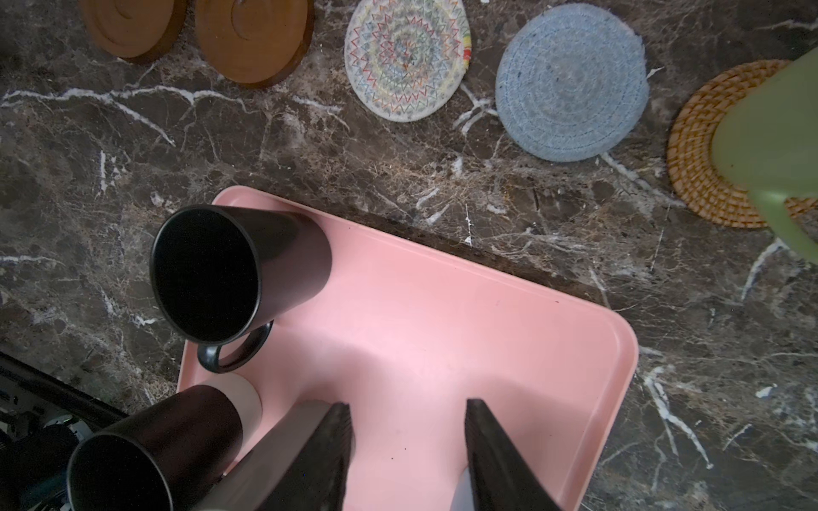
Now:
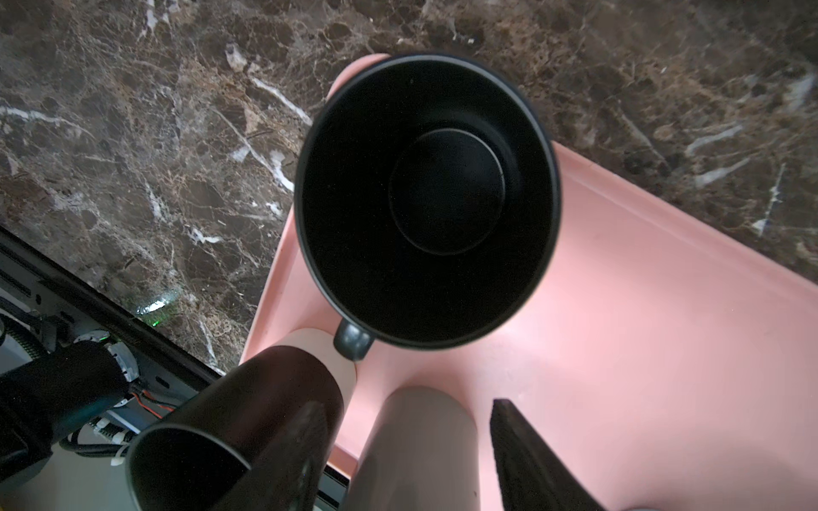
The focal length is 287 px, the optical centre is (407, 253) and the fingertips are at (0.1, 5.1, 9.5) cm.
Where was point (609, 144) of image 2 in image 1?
[376, 210]
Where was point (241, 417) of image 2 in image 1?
[152, 428]
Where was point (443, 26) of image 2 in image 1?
[272, 163]
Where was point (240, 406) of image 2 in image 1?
[152, 424]
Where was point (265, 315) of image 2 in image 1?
[188, 373]
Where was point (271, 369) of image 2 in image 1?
[180, 401]
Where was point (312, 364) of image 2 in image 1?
[216, 396]
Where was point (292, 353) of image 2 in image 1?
[200, 390]
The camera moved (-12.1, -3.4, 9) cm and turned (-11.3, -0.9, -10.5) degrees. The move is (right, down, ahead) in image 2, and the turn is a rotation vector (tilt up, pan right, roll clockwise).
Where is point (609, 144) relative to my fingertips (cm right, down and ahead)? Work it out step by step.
Same point in image 1: (376, 210)
Lens distortion: small
With the camera's turn undone = (376, 210) rotated by (11.3, 0.9, 10.5) degrees = (393, 145)
Parallax in x = 393 − 609 = -216 px
Pixels from centre = 393 − 407 = -14 px
Depth = (focal length × move right − pixels from centre × move ahead) ÷ parallax = (287 × (-12.1) − (-14) × 9) ÷ (-216) = (-3472.7 − (-126)) ÷ (-216) = -3346.7 ÷ (-216) = 15.5 cm
Right of the camera ≈ 10.9 cm
Down from the camera ≈ -5.5 cm
From the fingertips = (right, down, depth) − fingertips = (10.9, -5.5, 15.5) − (0.1, 5.1, 9.5) = (10.8, -10.6, 6.0) cm
Between the fingers? no
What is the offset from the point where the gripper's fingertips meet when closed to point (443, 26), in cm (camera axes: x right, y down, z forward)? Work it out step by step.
Same point in image 1: (272, 163)
Lens distortion: small
With the camera's turn undone = (272, 163) rotated by (11.3, 0.9, 10.5) degrees = (290, 71)
Parallax in x = 290 − 443 = -153 px
Pixels from centre = 290 − 407 = -117 px
Depth = (focal length × move right − pixels from centre × move ahead) ÷ parallax = (287 × (-12.1) − (-117) × 9) ÷ (-153) = (-3472.7 − (-1053)) ÷ (-153) = -2419.7 ÷ (-153) = 15.8 cm
Right of the camera ≈ 2.0 cm
Down from the camera ≈ -11.7 cm
From the fingertips = (right, down, depth) − fingertips = (2.0, -11.7, 15.8) − (0.1, 5.1, 9.5) = (1.9, -16.8, 6.3) cm
Between the fingers? no
